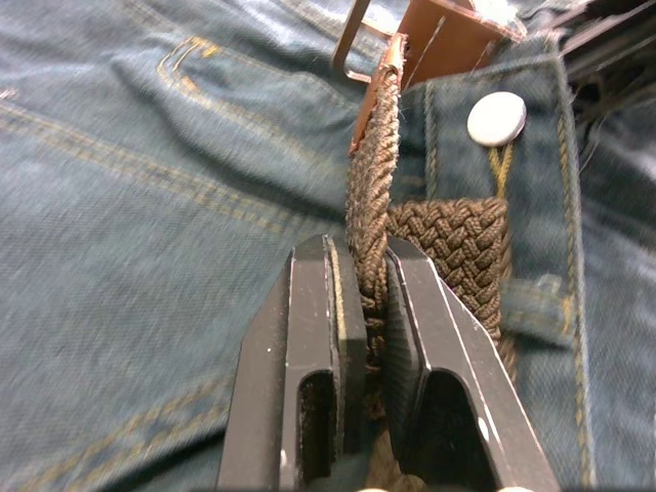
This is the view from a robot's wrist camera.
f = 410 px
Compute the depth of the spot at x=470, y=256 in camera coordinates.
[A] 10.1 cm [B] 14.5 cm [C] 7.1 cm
A
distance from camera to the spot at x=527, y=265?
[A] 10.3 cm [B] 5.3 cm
A
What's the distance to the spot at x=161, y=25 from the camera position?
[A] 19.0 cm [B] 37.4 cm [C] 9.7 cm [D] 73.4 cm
A
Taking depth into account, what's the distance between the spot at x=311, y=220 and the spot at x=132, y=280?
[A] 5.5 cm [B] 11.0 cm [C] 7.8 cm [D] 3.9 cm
A
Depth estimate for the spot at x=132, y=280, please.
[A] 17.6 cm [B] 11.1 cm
B
